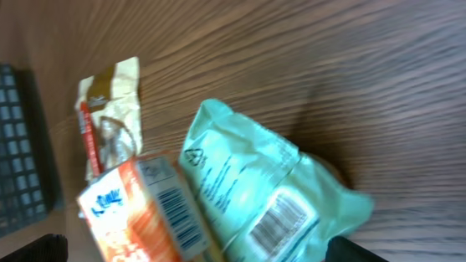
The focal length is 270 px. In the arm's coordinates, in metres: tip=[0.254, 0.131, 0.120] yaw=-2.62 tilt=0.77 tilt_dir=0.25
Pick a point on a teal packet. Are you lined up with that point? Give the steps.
Teal packet: pixel (277, 205)
Where the gripper would land, going straight down: (238, 223)
Gap right in the picture ≈ 0.014 m
Gap up in the picture ≈ 0.013 m
Picture right, in the arm's axes = (cos(yaw), sin(yaw)) = (cos(-2.62), sin(-2.62)) = (-0.867, -0.498)
Picture up, in the arm's axes = (-sin(yaw), cos(yaw)) = (0.498, -0.867)
Move = gap right · picture right + gap up · picture up = 0.014 · (-0.867, -0.498) + 0.013 · (0.498, -0.867) = (-0.006, -0.018) m
Target = tip + move = (0.254, 0.131) + (-0.006, -0.018) = (0.248, 0.113) m
Distance to move = √((-0.006)² + (-0.018)²) = 0.019 m
Lined up (within 0.02 m)? 0.019 < 0.02, so yes
